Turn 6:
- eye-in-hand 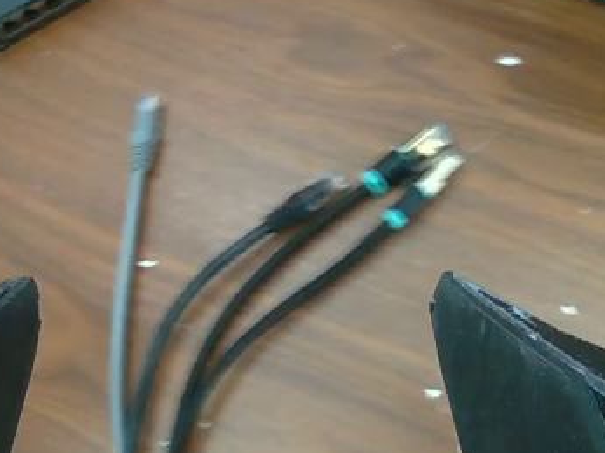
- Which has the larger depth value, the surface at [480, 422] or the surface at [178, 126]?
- The surface at [178, 126]
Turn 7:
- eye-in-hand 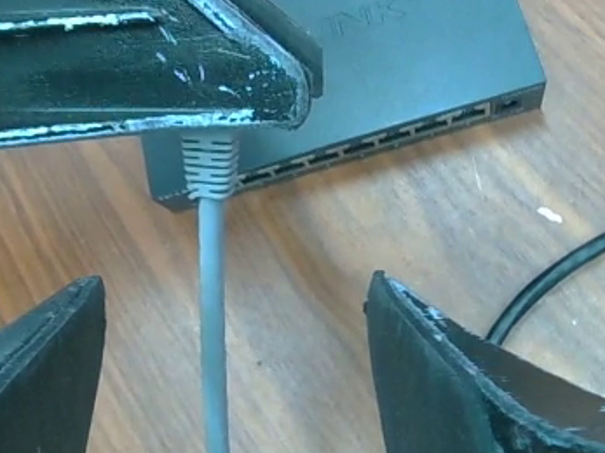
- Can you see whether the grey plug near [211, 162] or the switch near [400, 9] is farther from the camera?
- The switch
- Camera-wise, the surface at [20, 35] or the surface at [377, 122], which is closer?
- The surface at [20, 35]
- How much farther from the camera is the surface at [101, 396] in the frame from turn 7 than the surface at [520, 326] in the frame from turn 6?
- 6.8 in
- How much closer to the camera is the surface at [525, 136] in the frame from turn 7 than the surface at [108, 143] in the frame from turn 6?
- 3.8 in
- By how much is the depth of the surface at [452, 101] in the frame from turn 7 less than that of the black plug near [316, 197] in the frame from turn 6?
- 2.9 in
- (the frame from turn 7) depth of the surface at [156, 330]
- 11.5 in
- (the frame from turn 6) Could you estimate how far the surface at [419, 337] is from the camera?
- 12.4 in
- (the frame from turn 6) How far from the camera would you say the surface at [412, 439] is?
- 12.0 in
